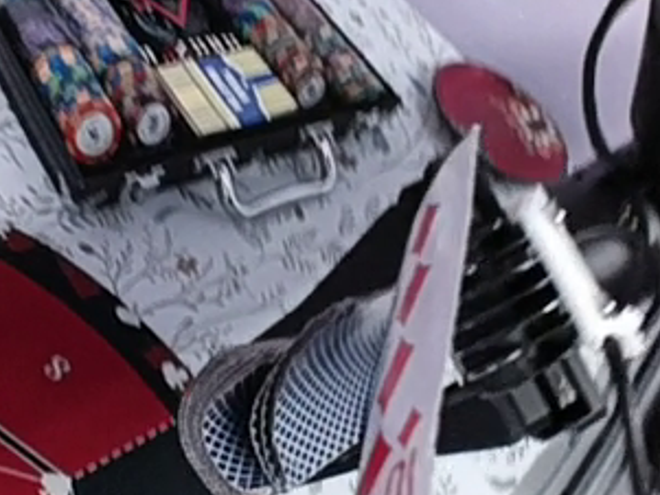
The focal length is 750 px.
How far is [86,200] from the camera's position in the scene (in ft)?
1.380

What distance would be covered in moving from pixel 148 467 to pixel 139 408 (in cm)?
3.3

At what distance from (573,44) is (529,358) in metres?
0.681

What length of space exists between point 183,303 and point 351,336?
0.806 feet

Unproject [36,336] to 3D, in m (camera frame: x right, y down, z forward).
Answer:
(-0.154, 0.048, 0.372)

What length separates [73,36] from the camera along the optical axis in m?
0.460

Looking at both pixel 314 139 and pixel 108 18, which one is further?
pixel 314 139

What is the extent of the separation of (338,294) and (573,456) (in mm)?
344

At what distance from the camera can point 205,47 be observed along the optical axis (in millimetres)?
543

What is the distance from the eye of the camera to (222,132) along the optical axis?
47.7cm

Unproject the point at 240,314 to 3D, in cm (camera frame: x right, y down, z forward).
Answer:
(-5.4, 4.0, 44.7)

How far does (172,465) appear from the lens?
368 millimetres

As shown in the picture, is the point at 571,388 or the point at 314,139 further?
the point at 314,139

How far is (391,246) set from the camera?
0.768ft

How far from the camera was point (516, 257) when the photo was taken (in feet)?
0.518

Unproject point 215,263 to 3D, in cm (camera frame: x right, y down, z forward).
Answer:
(-7.0, 1.0, 45.9)

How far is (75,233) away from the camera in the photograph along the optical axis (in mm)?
423

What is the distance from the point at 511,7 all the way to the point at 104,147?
51.8cm

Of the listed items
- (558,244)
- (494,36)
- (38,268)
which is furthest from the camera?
(494,36)

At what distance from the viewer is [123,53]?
18.29 inches

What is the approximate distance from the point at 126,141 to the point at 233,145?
0.230 ft

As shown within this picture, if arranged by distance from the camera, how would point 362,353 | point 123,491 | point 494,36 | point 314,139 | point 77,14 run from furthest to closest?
1. point 494,36
2. point 314,139
3. point 77,14
4. point 123,491
5. point 362,353
